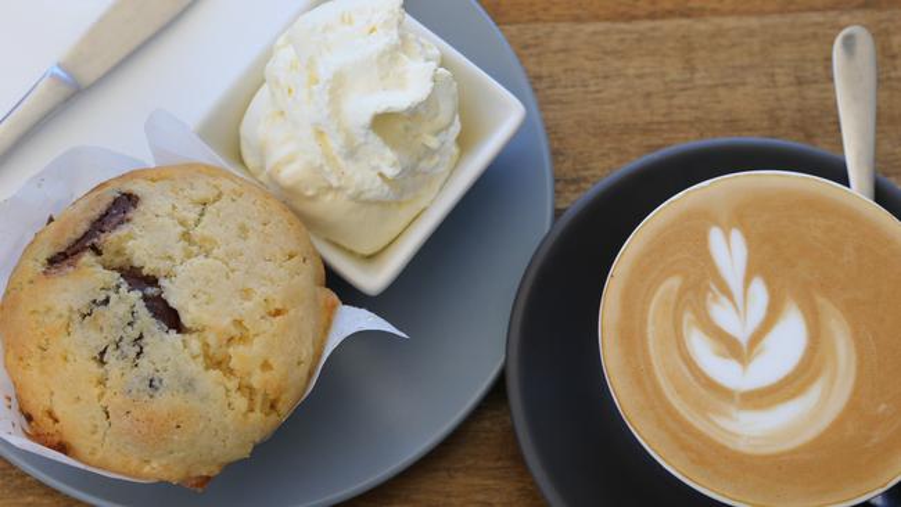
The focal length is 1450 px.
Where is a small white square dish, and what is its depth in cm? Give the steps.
Pixel: (474, 143)
Edges: (228, 162), (499, 151)
Span in pixels = √((499 - 228)² + (162 - 151)²) = 271 px
True span ≈ 7.9 cm
Depth = focal length · true span / span in pixels = 1450 · 7.9 / 271 = 42.3 cm
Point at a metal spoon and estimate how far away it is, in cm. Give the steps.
Pixel: (857, 104)
Edges: (851, 27), (864, 196)
Span in pixels = √((864 - 851)² + (196 - 27)²) = 169 px
True span ≈ 5.1 cm
Depth = focal length · true span / span in pixels = 1450 · 5.1 / 169 = 43.8 cm
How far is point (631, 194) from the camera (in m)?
0.42
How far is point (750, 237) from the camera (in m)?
0.39
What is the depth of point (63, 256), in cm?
38.6
